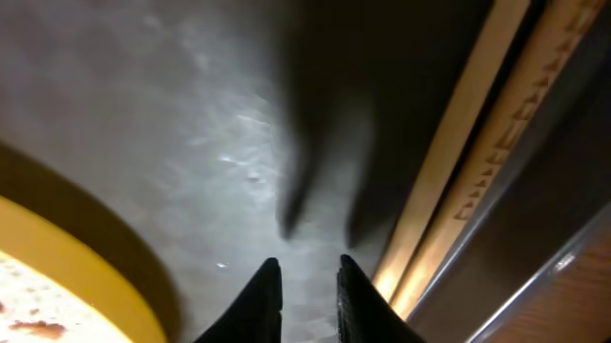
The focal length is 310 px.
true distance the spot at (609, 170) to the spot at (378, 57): 6.0 cm
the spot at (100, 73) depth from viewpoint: 8.1 cm
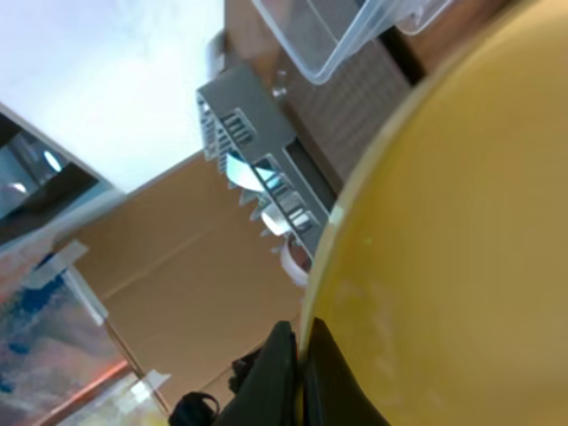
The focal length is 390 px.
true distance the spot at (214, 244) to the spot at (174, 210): 16.5 cm
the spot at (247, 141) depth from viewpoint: 65.3 cm
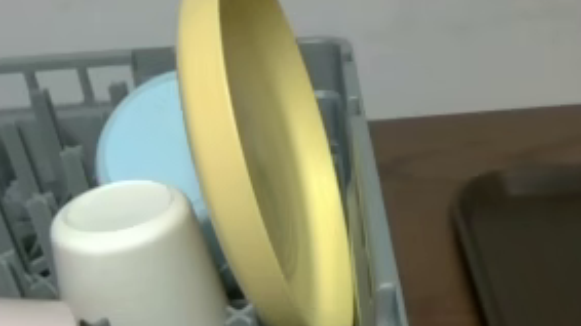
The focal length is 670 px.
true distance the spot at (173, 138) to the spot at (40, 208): 7.7 cm
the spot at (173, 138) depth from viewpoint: 37.7 cm
